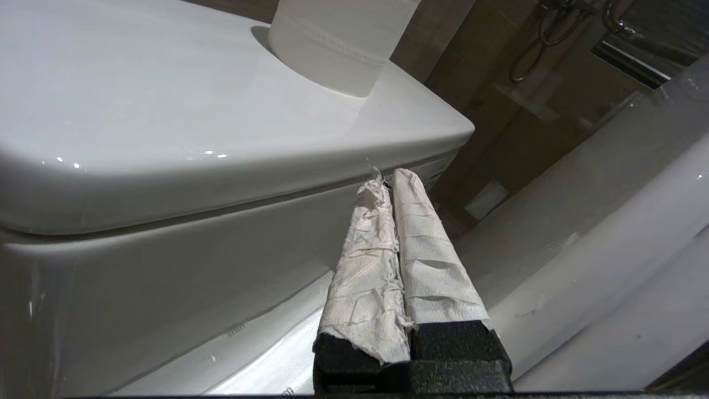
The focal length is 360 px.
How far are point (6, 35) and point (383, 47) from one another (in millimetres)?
210

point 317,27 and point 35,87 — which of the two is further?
point 317,27

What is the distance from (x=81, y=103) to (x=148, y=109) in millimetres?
22

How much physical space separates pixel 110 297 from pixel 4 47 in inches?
3.92

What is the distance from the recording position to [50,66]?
5.18 inches

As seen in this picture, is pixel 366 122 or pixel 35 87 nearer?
pixel 35 87

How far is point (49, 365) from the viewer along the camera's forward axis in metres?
0.151

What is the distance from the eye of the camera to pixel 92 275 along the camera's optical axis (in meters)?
0.129

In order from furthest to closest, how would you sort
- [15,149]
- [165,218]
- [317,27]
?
[317,27]
[165,218]
[15,149]

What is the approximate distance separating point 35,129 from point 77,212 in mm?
26

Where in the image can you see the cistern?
(167, 111)

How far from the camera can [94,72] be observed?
142mm

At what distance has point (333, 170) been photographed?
0.211 m

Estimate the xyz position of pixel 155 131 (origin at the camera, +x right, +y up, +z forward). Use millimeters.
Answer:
(-74, 27, 131)

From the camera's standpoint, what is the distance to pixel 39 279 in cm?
11.8

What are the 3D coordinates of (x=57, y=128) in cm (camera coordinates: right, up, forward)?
(-9.1, 2.4, 10.8)

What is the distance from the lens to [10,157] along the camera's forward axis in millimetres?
95

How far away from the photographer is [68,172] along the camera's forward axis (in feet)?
0.334
